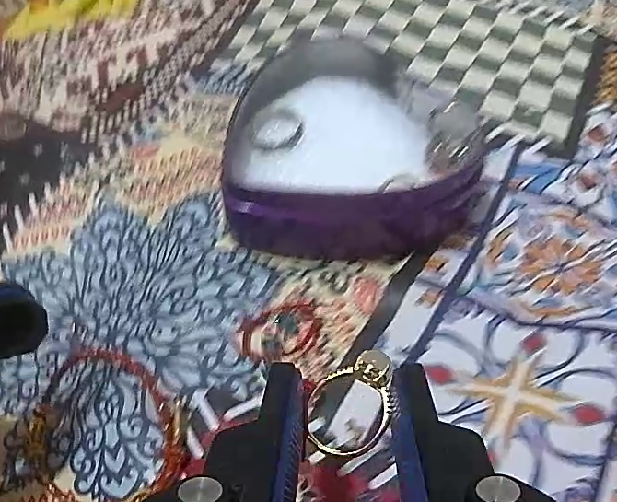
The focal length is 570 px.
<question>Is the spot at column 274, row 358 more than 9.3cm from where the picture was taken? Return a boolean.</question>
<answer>True</answer>
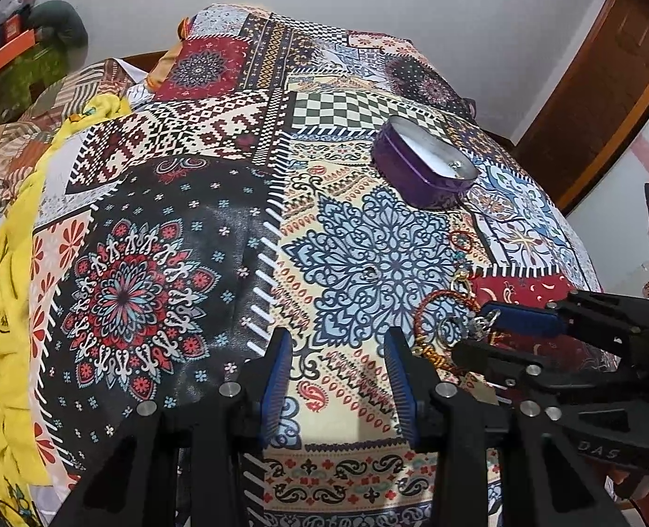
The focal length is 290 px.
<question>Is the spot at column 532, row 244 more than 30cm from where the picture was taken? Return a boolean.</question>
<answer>False</answer>
